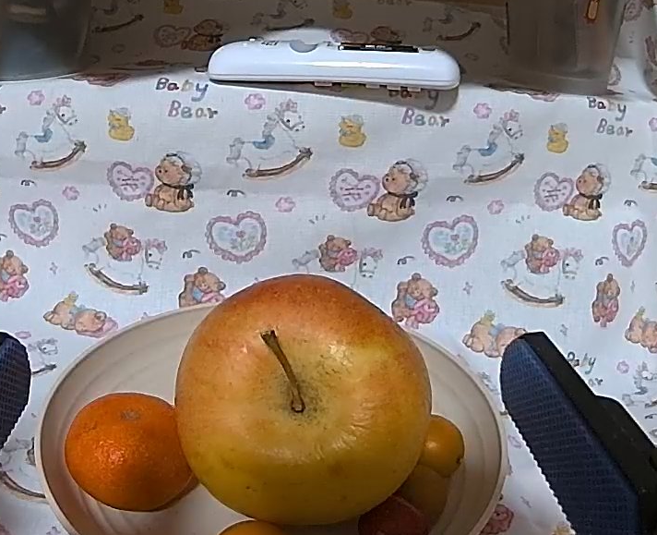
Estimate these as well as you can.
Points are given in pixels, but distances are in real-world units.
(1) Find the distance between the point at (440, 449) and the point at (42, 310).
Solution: 256 millimetres.
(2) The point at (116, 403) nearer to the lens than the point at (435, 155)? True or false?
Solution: True.
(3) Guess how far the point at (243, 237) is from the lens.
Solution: 339 millimetres.
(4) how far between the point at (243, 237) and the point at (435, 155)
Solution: 124 millimetres.
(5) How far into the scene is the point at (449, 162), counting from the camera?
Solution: 326 millimetres.
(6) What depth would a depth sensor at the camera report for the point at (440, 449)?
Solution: 223 millimetres.
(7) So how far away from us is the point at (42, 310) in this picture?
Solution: 331 millimetres.
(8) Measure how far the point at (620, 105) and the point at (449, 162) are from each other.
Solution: 126 millimetres.
